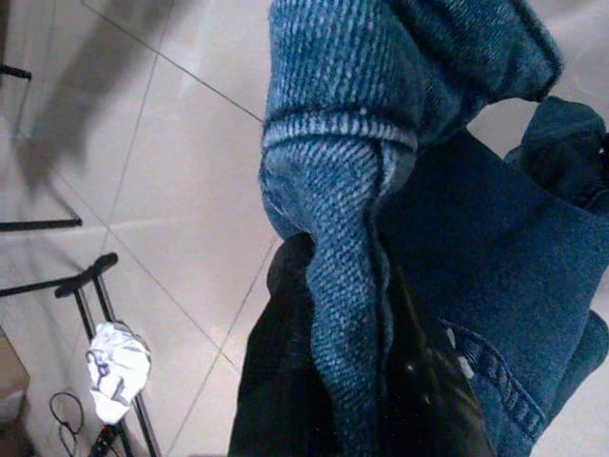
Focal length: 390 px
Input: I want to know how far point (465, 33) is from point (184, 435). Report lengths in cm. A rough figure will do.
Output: 117 centimetres.
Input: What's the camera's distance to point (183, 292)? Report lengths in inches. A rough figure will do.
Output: 38 inches.
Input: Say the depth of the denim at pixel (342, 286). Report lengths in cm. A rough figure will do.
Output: 6 centimetres.
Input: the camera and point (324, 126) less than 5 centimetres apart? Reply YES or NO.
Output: NO.
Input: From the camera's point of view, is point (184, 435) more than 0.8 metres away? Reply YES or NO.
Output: YES.
